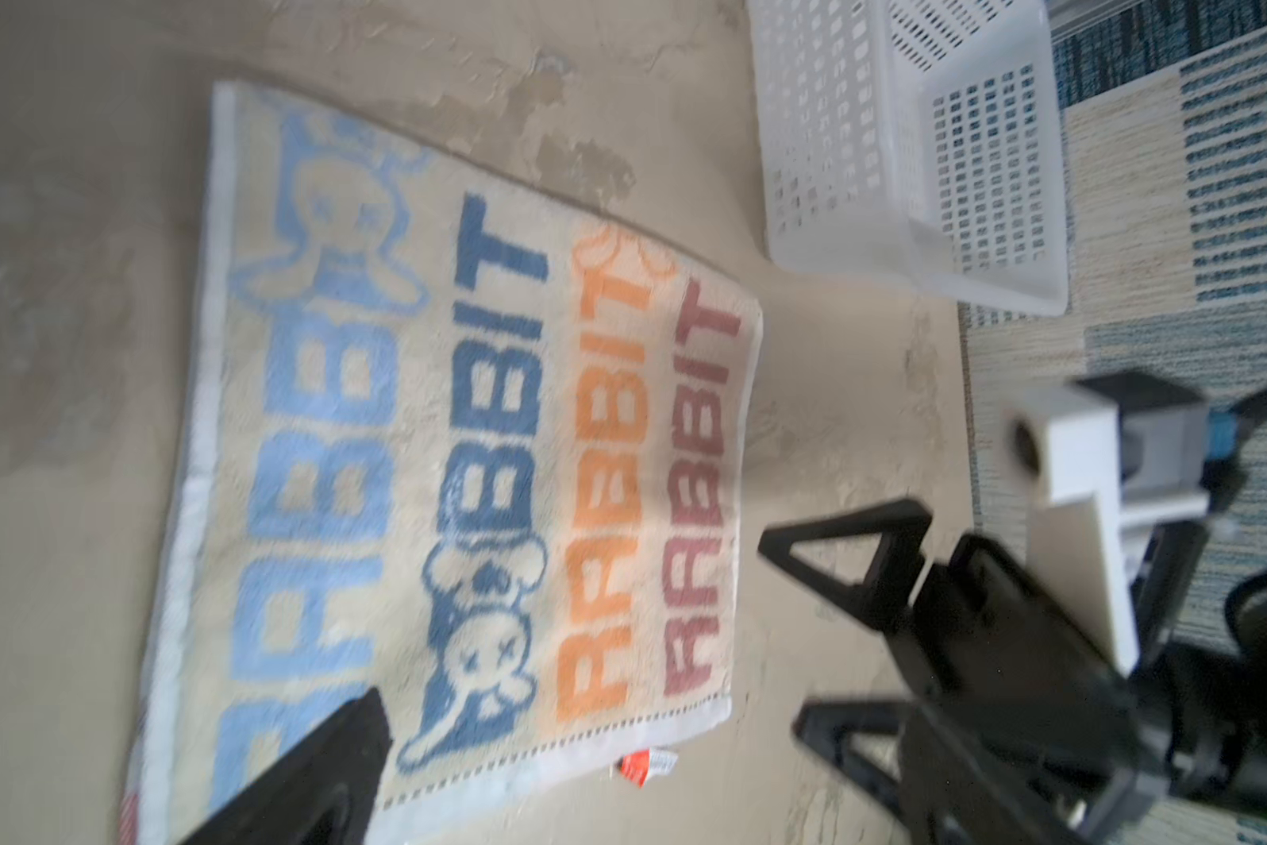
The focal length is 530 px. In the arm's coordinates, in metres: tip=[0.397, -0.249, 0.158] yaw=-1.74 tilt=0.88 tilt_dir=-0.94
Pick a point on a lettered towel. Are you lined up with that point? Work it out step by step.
Lettered towel: at (455, 512)
Spot straight below the gripper: (395, 613)
Error right in the image ~ 0.020 m
Error up in the image ~ 0.036 m
Image right, in the arm's axes = (cos(yaw), sin(yaw)) = (cos(-1.74), sin(-1.74)) = (-0.168, -0.986)
Image up, in the arm's axes = (-sin(yaw), cos(yaw)) = (0.986, -0.168)
Move = error right * image right + error up * image up = 0.020 * (-0.168, -0.986) + 0.036 * (0.986, -0.168) = (0.032, -0.026) m
Target = tip + move = (0.397, -0.249) + (0.032, -0.026) = (0.429, -0.275) m
Distance to move = sqrt(0.032**2 + (-0.026)**2) = 0.041 m
Lined up (within 0.02 m)? 0.041 >= 0.02, so no
